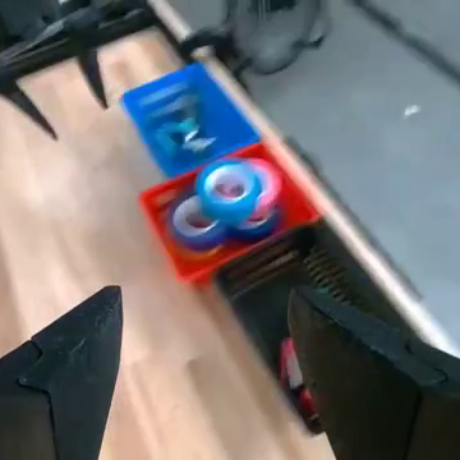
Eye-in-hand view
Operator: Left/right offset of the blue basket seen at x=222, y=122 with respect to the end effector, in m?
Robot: 0.051 right
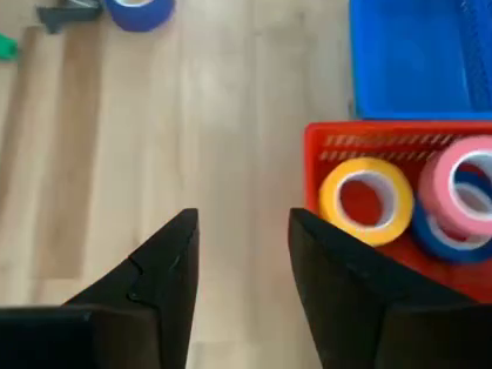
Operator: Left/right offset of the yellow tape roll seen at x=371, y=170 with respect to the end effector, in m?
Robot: 0.101 right
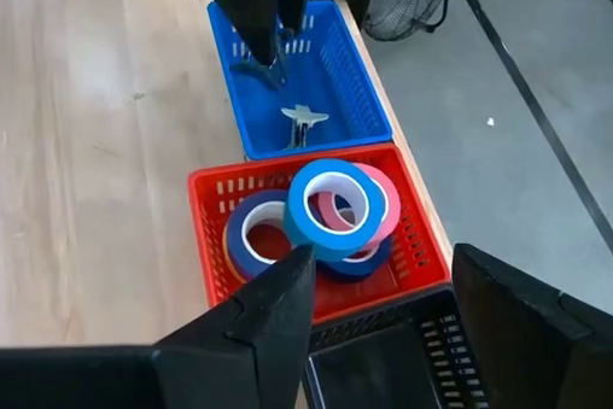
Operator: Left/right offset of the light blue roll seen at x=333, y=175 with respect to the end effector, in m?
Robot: 0.023 left
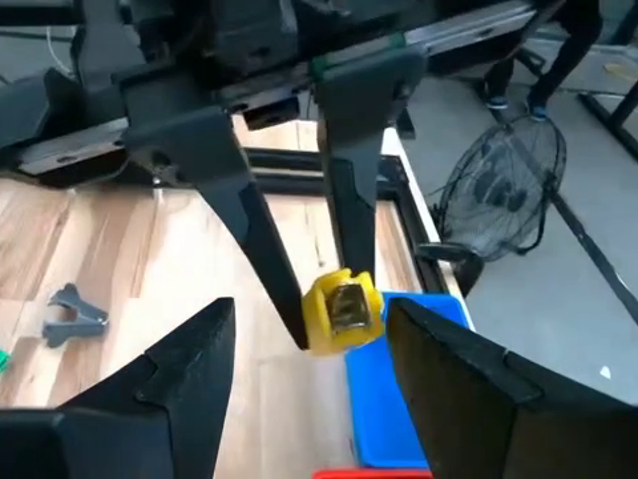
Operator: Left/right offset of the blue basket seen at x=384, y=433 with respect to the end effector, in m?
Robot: 0.083 right
